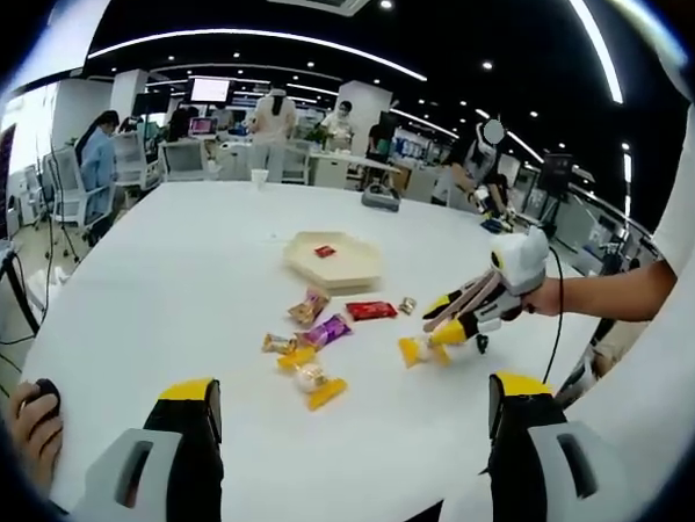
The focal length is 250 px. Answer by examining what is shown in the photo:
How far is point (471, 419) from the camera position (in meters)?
0.242

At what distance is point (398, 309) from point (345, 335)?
0.425ft

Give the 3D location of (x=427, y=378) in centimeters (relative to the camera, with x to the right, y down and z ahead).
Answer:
(11.1, 16.3, 30.0)

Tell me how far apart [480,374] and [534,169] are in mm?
6213

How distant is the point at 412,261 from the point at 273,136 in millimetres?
2125

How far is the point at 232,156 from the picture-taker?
88.68 inches

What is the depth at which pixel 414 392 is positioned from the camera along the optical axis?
277 millimetres

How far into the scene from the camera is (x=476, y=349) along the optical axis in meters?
0.368

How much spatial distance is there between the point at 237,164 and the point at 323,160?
0.989 m

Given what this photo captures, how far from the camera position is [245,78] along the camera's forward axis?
4.570 meters

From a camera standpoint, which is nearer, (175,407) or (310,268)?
(175,407)

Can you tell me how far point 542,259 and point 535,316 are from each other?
0.409m

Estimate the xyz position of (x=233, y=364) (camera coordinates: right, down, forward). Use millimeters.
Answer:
(-139, 126, 258)

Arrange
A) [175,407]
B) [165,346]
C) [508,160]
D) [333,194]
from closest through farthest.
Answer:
[175,407]
[165,346]
[333,194]
[508,160]

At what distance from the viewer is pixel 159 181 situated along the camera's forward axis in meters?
1.752

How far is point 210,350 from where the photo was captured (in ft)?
0.867

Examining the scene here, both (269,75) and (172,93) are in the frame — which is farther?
(269,75)

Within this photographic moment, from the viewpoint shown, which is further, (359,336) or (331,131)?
(331,131)

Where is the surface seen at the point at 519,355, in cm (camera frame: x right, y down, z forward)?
(33.2, 18.1, 36.4)

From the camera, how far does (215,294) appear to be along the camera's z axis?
358 mm

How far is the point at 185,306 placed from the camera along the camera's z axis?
0.314 meters

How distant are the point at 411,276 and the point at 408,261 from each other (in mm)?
76

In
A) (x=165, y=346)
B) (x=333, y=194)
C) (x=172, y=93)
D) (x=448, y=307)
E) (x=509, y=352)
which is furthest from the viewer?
(x=172, y=93)
